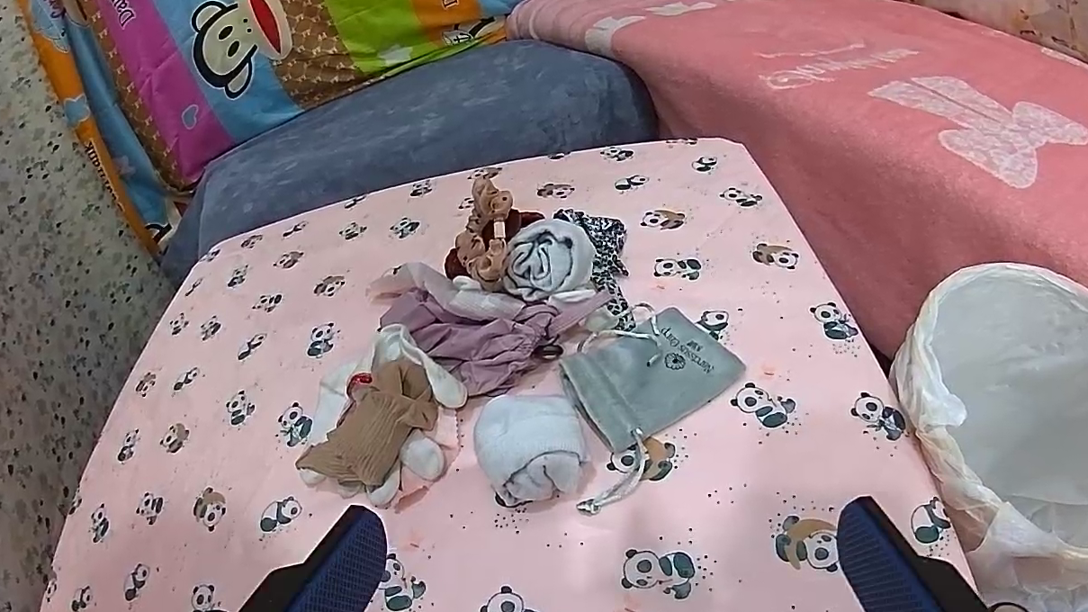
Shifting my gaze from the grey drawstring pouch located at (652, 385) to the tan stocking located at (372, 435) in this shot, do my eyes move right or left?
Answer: left
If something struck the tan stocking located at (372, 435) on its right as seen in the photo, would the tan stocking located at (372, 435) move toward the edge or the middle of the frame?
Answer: the edge
